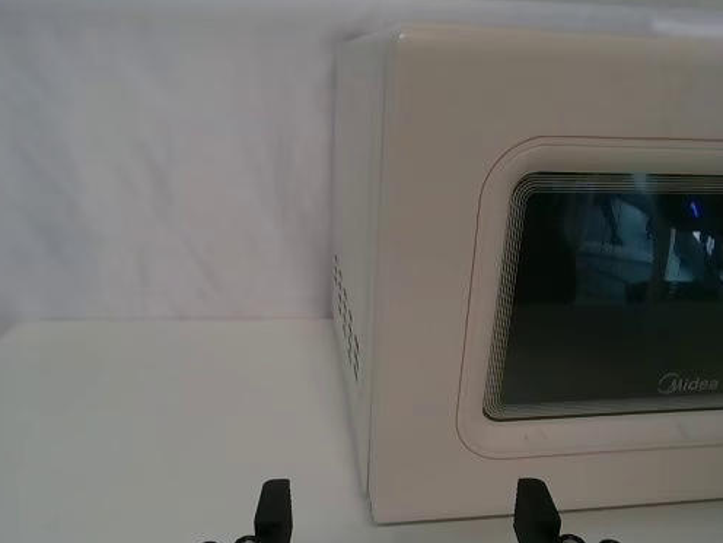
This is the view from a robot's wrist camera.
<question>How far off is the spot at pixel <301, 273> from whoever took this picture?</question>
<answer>557 mm</answer>
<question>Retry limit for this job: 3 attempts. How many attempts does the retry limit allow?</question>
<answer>3 attempts</answer>
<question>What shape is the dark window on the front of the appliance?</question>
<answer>The part of the window in view looks like a rectangle with rounded corners.</answer>
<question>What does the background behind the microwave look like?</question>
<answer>Whitish with faint grey streaks</answer>
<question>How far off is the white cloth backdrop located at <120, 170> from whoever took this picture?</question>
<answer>503 mm</answer>
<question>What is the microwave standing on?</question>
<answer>A white surface</answer>
